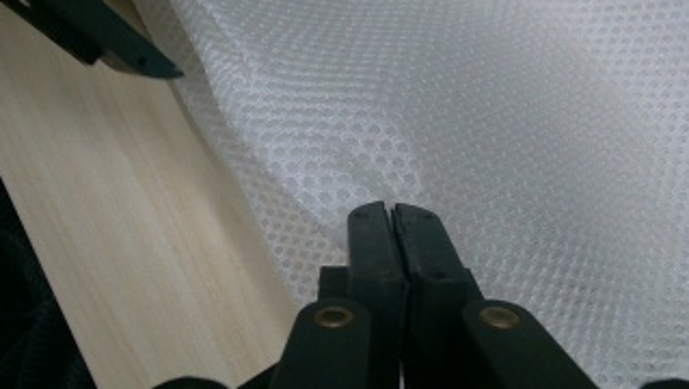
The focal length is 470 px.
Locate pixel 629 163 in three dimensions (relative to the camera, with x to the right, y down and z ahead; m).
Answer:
(0.099, -0.011, 0.161)

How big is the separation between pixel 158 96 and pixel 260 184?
0.198ft

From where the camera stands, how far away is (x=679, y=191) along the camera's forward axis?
0.16 m

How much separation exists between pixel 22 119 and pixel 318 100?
5.20 inches

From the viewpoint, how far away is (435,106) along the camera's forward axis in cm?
14.5

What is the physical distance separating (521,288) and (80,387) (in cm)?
15.7

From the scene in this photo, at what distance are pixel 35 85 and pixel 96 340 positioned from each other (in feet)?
0.33

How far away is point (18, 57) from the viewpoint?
0.19 m

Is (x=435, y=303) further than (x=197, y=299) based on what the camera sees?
No

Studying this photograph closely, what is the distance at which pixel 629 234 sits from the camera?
15.1 centimetres

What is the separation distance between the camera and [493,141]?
151mm

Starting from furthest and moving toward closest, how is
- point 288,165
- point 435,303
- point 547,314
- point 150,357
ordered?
point 150,357 → point 547,314 → point 288,165 → point 435,303

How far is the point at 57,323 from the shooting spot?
0.592ft

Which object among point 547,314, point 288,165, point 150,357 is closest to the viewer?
point 288,165

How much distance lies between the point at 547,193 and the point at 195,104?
125 millimetres

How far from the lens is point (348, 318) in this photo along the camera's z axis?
0.07 metres

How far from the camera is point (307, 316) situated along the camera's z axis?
0.215 ft

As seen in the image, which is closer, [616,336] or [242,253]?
[616,336]

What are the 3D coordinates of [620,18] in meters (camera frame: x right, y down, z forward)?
(0.101, -0.064, 0.171)

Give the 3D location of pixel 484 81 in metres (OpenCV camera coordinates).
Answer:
(0.048, -0.039, 0.163)

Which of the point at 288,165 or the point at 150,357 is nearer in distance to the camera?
the point at 288,165

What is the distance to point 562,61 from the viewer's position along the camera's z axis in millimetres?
172
